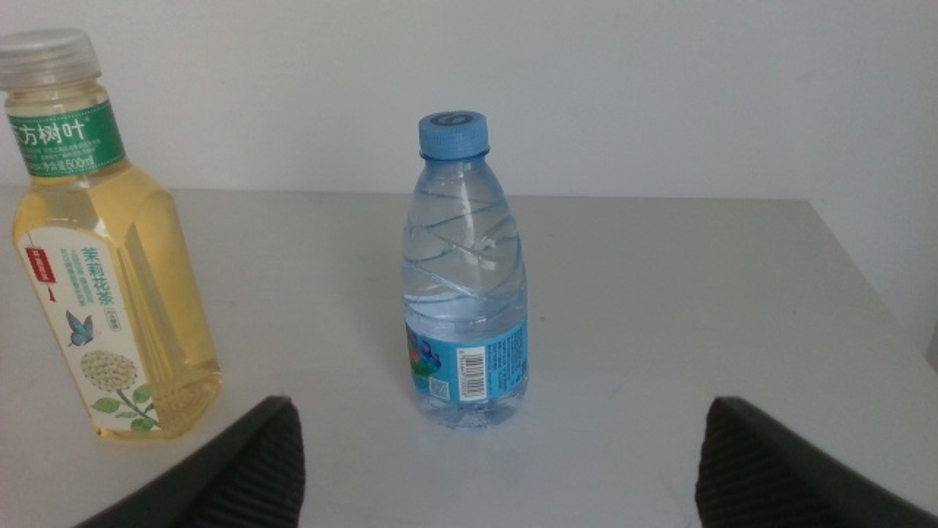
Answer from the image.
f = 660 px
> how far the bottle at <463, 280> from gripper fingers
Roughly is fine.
8in, roughly.
